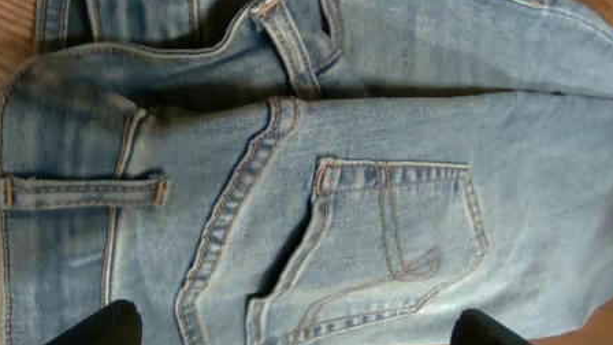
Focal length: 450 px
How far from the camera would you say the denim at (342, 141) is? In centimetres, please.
21.9cm.
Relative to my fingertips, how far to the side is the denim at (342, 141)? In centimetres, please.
Right: 2.2cm.
